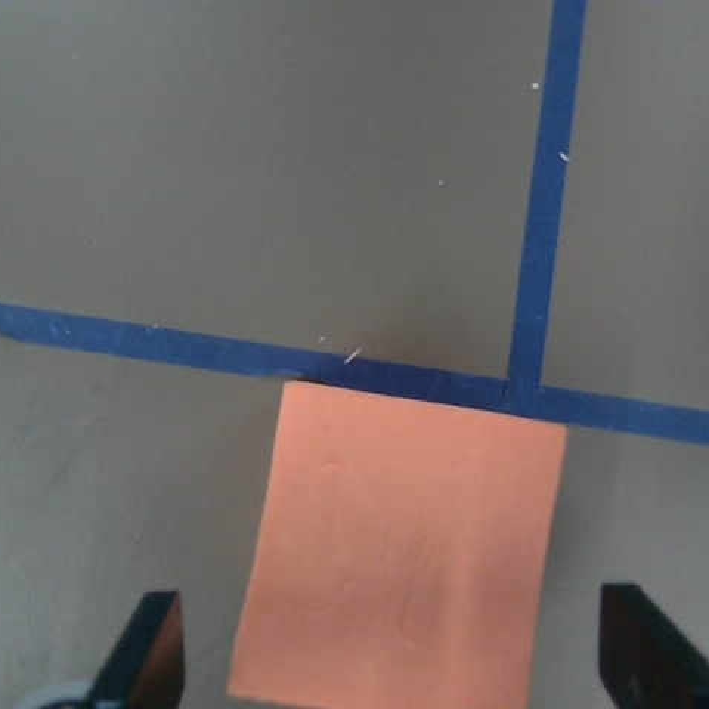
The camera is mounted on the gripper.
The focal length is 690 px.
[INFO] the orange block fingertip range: 27 millimetres
